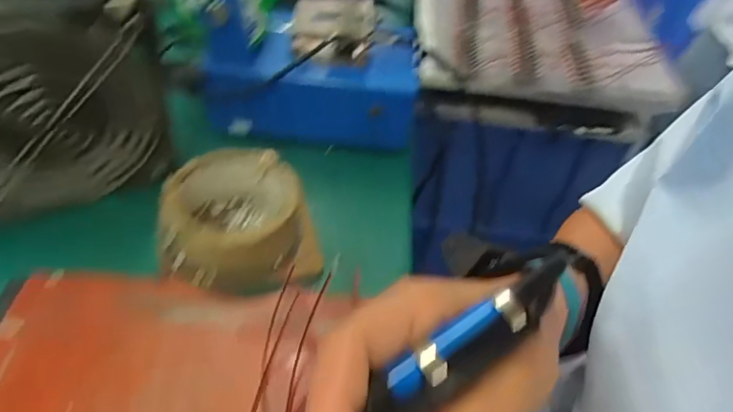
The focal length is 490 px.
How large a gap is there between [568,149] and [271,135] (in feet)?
2.328

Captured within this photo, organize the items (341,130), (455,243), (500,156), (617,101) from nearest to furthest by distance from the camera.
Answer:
1. (341,130)
2. (617,101)
3. (500,156)
4. (455,243)

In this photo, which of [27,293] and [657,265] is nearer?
[657,265]

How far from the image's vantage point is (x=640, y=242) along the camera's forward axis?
24.4 centimetres

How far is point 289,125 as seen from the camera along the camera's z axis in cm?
44.1

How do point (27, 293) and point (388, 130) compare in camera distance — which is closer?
point (27, 293)

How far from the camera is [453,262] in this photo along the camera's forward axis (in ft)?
3.519

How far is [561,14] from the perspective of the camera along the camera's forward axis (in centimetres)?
92.2

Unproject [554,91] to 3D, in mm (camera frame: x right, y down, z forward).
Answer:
(303, -185, 800)

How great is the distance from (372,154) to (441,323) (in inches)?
11.49

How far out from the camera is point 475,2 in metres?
1.011

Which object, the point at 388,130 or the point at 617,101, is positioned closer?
the point at 388,130

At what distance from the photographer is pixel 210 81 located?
15.88 inches

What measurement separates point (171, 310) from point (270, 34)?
251mm

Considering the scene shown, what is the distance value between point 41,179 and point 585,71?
795 millimetres

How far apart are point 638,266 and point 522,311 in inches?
3.48

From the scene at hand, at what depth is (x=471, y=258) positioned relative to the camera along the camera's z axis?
3.511ft

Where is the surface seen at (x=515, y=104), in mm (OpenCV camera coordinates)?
(239, -163, 796)

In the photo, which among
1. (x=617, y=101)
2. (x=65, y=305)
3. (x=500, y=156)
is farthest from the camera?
(x=500, y=156)

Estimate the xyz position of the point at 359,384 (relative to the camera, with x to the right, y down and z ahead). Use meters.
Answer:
(-0.002, 0.057, 0.157)

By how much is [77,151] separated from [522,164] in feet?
2.681

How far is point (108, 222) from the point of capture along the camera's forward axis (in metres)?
0.378

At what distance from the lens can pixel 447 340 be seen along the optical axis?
0.180 m
